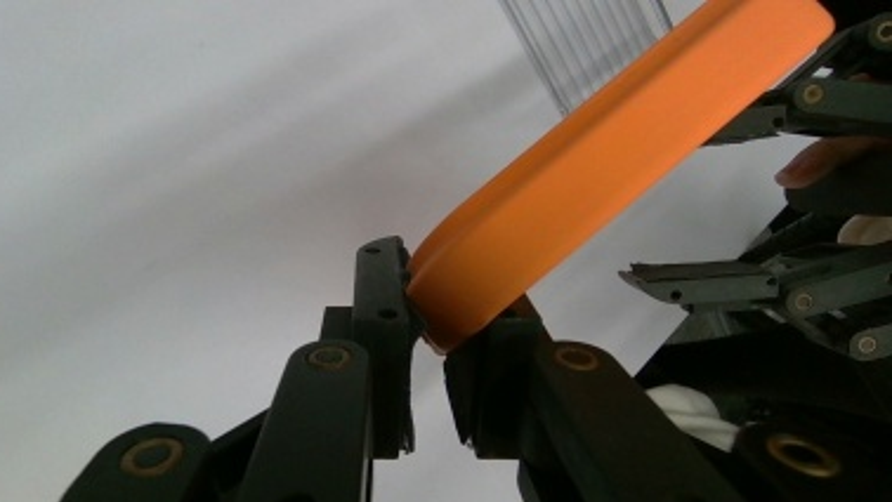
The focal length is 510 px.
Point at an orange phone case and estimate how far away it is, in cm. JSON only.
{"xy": [654, 114], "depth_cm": 7.7}
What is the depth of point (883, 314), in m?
0.157
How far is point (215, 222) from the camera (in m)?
0.206
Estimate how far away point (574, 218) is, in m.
0.081
